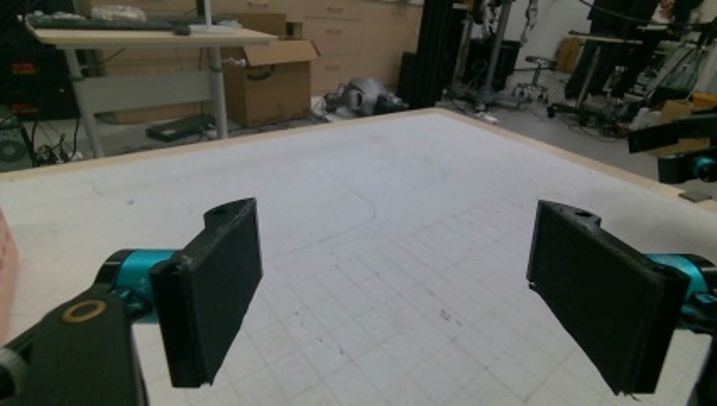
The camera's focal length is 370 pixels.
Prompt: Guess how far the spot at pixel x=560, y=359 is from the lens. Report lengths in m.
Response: around 0.22 metres

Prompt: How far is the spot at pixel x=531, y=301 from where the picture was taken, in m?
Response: around 0.26 metres

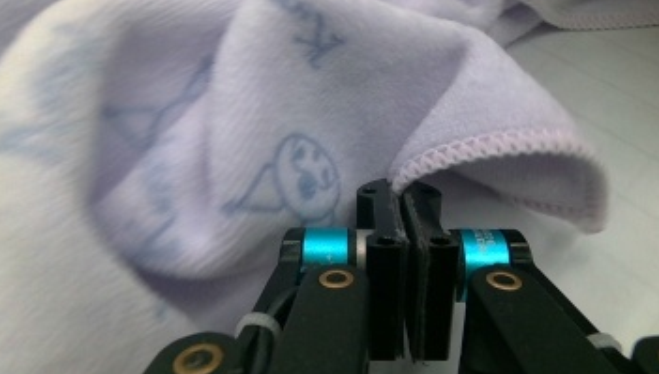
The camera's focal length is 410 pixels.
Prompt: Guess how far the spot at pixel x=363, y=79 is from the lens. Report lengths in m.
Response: around 0.12 metres

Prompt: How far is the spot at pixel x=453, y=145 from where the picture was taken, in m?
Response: around 0.10 metres

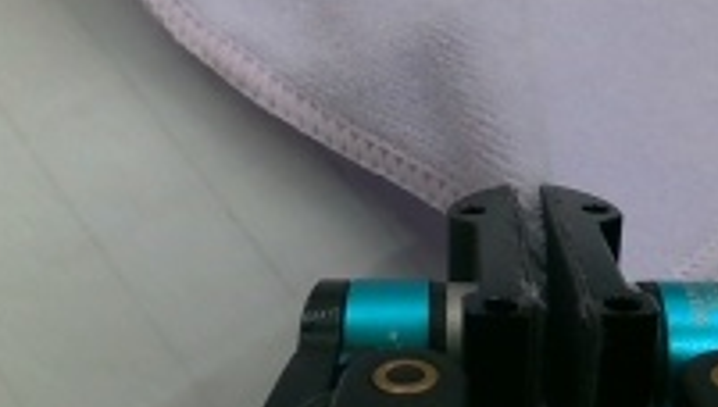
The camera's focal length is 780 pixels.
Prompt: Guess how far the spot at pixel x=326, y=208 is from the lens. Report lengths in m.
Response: around 0.13 metres

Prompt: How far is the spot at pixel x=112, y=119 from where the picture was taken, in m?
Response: around 0.14 metres

